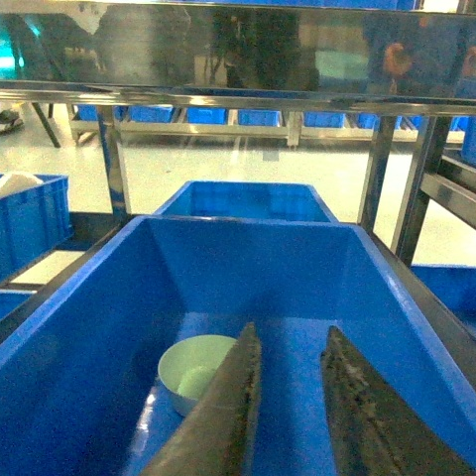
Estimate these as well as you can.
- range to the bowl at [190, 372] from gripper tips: 17.7 in.
